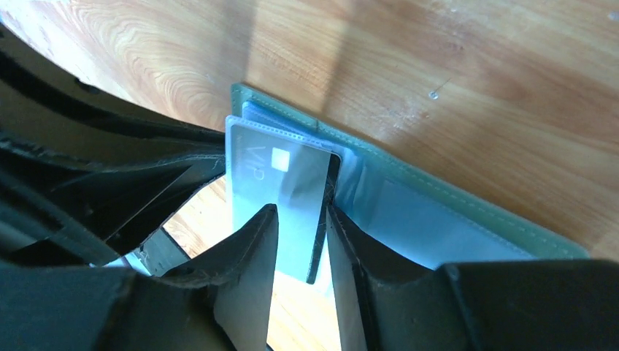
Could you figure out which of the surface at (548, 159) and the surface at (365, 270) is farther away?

surface at (548, 159)

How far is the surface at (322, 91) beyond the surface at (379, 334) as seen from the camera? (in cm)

7.5

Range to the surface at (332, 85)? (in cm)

12.8

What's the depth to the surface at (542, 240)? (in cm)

9.8

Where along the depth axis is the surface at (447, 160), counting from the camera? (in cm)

11.0

